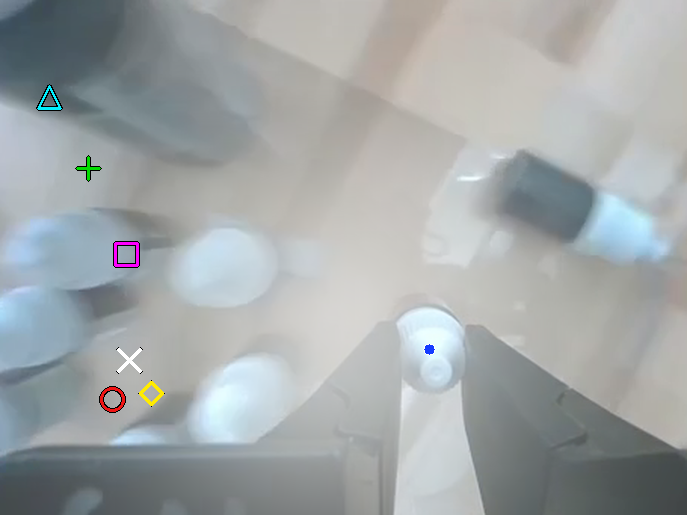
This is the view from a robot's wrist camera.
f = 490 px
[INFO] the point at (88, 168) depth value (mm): 144
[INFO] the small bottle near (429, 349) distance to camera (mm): 102
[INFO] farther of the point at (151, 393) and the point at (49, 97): point at (151, 393)
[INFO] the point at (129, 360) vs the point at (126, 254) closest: point at (126, 254)
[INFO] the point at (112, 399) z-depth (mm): 147
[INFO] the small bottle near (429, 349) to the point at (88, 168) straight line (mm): 107
